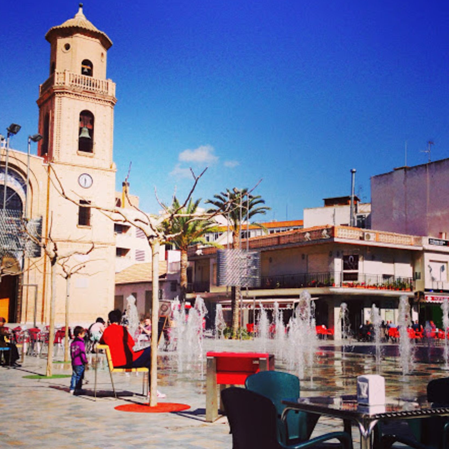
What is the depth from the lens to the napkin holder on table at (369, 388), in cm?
364.3
